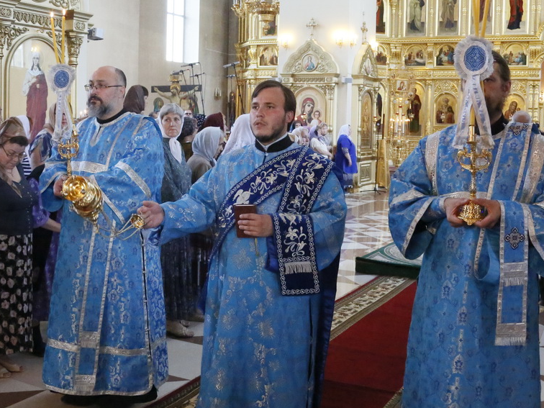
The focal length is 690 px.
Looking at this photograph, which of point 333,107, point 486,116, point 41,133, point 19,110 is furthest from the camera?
point 333,107

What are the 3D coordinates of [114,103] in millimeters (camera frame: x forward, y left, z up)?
(3625, 843, 533)

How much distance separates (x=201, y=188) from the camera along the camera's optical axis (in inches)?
121

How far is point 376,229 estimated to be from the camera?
1072 cm

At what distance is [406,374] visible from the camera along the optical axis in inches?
113

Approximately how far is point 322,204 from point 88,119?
1.56 m

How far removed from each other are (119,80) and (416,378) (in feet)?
6.89

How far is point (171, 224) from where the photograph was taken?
9.67 feet

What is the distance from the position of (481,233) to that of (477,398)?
0.61 m

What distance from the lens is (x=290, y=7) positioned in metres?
17.5

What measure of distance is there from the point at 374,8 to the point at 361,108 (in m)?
3.18

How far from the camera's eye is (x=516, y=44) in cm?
2133

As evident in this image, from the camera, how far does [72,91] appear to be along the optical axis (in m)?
9.81

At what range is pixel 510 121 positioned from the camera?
2.81 metres

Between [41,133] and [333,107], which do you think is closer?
[41,133]

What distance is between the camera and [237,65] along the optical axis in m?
20.9

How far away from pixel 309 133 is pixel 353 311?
683 cm

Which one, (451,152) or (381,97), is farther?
(381,97)

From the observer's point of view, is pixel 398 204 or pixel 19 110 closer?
pixel 398 204

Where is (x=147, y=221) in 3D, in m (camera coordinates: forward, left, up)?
(2.85, 0.52, -0.07)

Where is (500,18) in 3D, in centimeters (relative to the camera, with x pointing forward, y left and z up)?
(2133, -701, 571)

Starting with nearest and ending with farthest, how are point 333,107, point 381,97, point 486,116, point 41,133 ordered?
point 486,116
point 41,133
point 333,107
point 381,97

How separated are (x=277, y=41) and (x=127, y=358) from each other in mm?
16465
